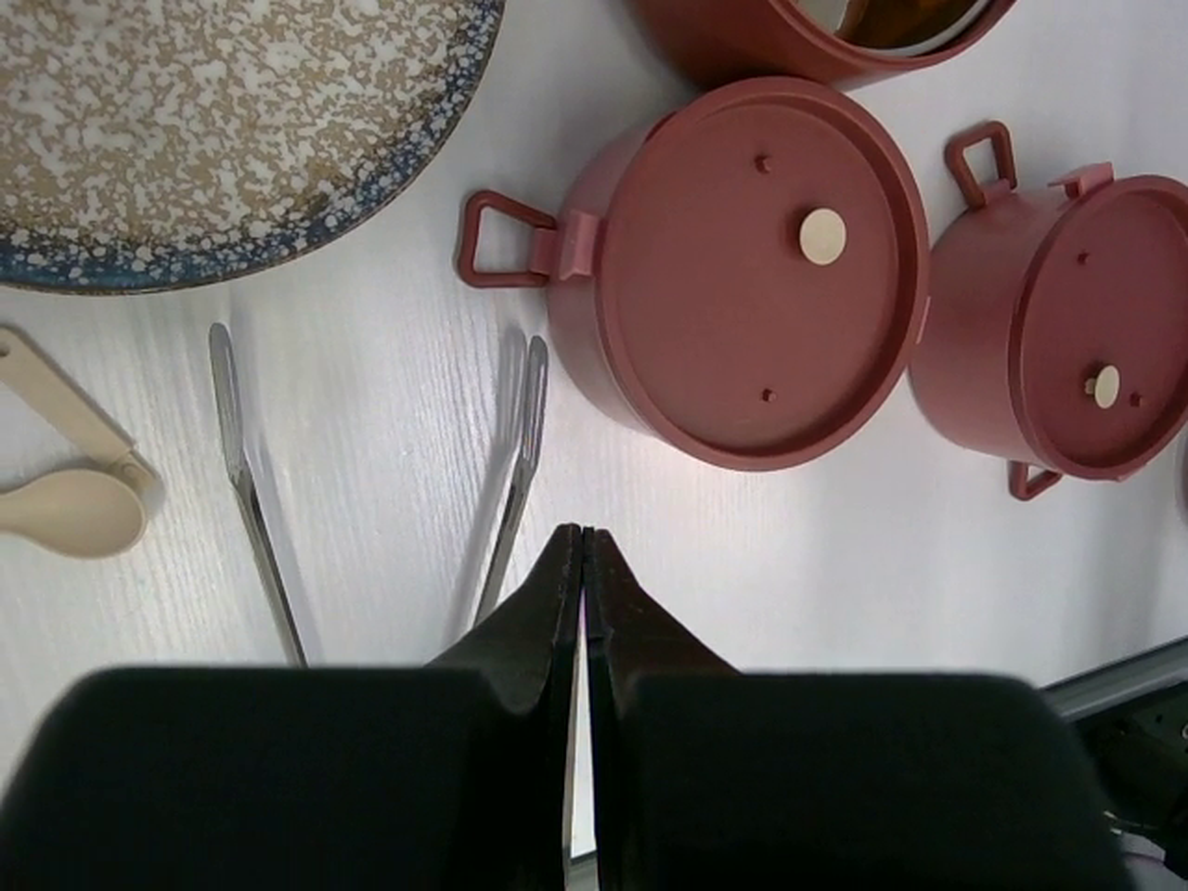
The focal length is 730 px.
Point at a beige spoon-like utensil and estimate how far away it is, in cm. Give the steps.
Position in the image: (84, 515)
Edge pixels: (73, 470), (73, 555)
Size in pixels = 555 - 470 = 85 px
Actual size ≈ 3.2 cm
Depth = focal length · actual size / size in pixels = 730 · 3.2 / 85 = 27.5 cm
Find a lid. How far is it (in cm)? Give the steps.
Position in the image: (765, 242)
Edge pixels: (755, 469), (771, 78)
Size in pixels = √((771 - 755)² + (469 - 78)²) = 391 px
Actual size ≈ 14.2 cm
Depth = focal length · actual size / size in pixels = 730 · 14.2 / 391 = 26.5 cm
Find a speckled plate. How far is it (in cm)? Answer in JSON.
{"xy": [71, 258], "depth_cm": 23.7}
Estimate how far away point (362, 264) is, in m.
0.284
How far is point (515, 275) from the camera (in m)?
0.299
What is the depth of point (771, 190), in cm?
27.1
